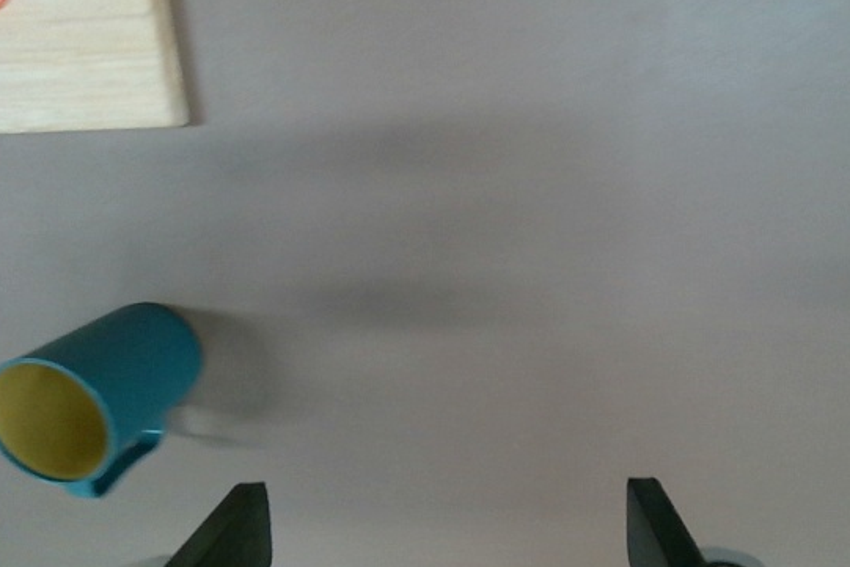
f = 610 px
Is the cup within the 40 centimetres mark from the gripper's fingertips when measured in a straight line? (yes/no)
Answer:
Yes.
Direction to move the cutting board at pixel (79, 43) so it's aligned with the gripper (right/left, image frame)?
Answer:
Right.
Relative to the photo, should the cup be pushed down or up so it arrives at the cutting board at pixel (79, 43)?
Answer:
Up.
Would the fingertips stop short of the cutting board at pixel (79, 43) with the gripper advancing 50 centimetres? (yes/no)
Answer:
No.
